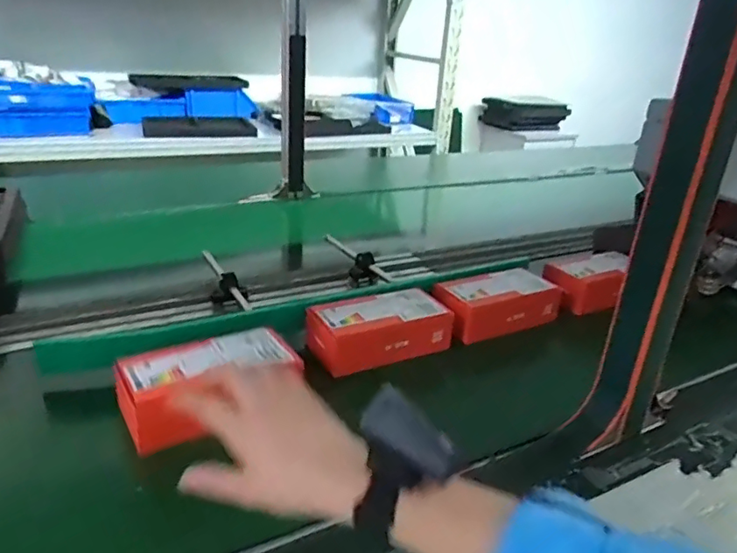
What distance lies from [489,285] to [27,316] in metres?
0.65

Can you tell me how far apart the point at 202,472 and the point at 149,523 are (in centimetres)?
45.1

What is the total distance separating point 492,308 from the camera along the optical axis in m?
0.80

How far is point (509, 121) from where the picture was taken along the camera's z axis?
9.127 ft

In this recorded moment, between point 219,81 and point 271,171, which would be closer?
point 271,171

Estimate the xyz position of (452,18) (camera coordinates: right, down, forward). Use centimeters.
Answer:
(35.8, -110.3, 240.2)

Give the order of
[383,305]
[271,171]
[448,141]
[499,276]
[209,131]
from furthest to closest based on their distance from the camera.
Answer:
[448,141]
[209,131]
[271,171]
[499,276]
[383,305]

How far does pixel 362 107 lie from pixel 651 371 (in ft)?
6.09

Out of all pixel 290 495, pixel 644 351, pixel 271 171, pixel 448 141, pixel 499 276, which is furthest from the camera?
pixel 448 141

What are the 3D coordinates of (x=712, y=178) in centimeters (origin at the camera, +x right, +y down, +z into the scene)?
(30.9, -8.8, 50.4)

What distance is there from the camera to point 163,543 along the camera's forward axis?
2.600 ft

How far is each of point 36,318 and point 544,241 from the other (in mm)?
871

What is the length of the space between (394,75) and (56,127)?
5.143 feet

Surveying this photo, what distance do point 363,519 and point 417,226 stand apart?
247.6 cm

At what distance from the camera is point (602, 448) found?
56.9 cm

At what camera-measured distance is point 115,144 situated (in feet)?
6.82

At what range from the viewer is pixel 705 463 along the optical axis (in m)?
0.57

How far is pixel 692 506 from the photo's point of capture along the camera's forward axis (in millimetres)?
519

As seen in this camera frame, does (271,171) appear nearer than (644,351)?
No

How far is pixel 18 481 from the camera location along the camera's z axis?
0.77m

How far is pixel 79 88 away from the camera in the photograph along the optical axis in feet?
6.52

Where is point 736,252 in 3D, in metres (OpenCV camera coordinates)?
(0.614, -0.040, 0.936)

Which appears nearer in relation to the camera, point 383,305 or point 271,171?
point 383,305
